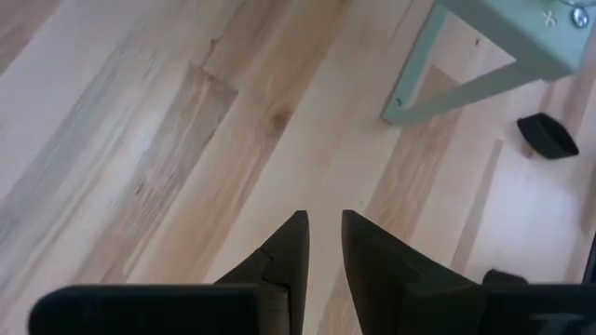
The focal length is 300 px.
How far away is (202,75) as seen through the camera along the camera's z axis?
0.723 feet

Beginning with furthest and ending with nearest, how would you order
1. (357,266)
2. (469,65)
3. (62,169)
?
(469,65)
(62,169)
(357,266)

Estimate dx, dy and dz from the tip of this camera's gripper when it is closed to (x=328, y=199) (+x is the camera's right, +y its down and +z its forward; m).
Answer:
(0.012, 0.004, 0.125)

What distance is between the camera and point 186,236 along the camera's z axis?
20.7 centimetres

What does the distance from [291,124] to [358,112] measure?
5.9cm

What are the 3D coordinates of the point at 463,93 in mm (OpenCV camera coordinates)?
(94, -44, 172)

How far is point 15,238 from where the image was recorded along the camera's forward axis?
7.19 inches

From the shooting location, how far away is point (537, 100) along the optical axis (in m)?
0.30

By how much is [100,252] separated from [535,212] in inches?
14.30

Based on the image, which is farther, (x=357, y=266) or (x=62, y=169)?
(x=62, y=169)

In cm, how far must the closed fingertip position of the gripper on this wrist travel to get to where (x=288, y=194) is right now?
11.9

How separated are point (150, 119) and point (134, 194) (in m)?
0.05

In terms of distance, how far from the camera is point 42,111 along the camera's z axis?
0.19 meters

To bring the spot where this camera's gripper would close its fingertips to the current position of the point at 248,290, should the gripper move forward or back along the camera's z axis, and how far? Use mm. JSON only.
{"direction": "back", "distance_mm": 75}

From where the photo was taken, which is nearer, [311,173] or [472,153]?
[311,173]

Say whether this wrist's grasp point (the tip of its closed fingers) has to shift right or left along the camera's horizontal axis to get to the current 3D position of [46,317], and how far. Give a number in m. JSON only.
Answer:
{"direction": "left", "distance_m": 0.040}

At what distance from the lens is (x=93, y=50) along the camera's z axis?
0.670ft

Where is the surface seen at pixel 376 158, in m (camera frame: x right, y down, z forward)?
(0.063, -0.010, 0.248)

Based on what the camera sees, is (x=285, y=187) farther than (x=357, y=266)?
Yes

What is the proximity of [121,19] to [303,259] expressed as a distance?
0.742 ft

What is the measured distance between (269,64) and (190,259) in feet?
0.51

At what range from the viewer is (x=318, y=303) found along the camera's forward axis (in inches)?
8.81

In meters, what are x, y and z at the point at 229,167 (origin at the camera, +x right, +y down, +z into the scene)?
(-0.051, -0.002, 0.218)

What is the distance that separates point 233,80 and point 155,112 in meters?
0.06

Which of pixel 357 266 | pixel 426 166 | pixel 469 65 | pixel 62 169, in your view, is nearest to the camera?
pixel 357 266

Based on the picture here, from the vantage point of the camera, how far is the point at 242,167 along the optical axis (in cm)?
22.1

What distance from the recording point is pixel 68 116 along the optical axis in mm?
196
